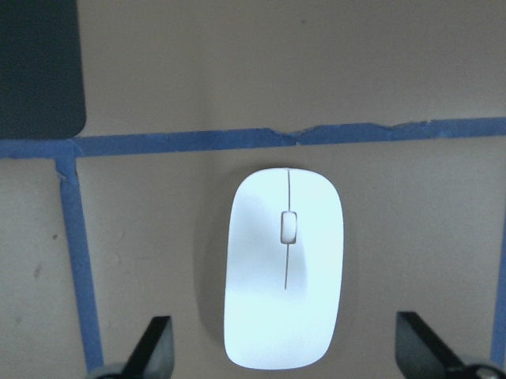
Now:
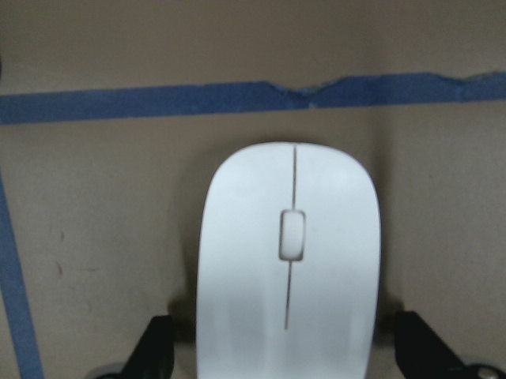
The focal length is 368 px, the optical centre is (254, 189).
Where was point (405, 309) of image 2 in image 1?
[361, 278]
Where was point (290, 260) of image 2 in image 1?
[288, 243]
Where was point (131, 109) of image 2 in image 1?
[177, 146]
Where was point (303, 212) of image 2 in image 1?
[295, 212]
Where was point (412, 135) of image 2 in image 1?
[361, 162]
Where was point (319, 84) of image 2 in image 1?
[302, 130]
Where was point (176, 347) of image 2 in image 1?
[203, 312]
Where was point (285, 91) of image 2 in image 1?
[280, 134]
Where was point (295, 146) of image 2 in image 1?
[288, 170]
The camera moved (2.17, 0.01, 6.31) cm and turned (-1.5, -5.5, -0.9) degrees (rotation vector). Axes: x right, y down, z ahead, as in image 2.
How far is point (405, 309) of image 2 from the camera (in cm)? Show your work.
Match in image 1: (361, 278)
Lens distortion: small
Without the rotation = (361, 278) rotated by (1.5, 5.5, 0.9) degrees = (398, 273)
Parallax in y = 273 - 309 = -36 px
Pixels from centre = 273 - 189 = 84 px
Depth = (focal length * move down - pixels from centre * move ahead) / parallax = (368 * 0.01 - 84 * 6.31) / (-36) = (3.68 - 530.04) / (-36) = -526.36 / (-36) = 14.6 cm
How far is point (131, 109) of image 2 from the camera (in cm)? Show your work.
Match in image 1: (177, 146)
Lens distortion: small
Without the rotation = (177, 146) rotated by (1.5, 5.5, 0.9) degrees = (214, 136)
Parallax in x = 214 - 131 = 83 px
Pixels from centre = 214 - 254 = -40 px
Depth = (focal length * move right - pixels from centre * move ahead) / parallax = (368 * 2.17 - (-40) * 6.31) / 83 = (798.56 - (-252.4)) / 83 = 1050.96 / 83 = 12.7 cm
